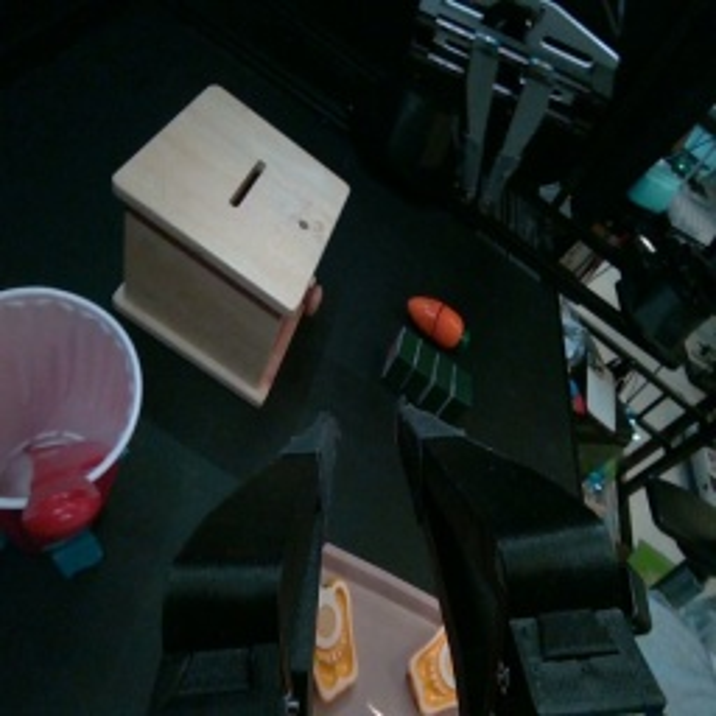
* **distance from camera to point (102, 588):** 27 centimeters
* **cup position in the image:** (62, 387)
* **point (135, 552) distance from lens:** 28 centimeters
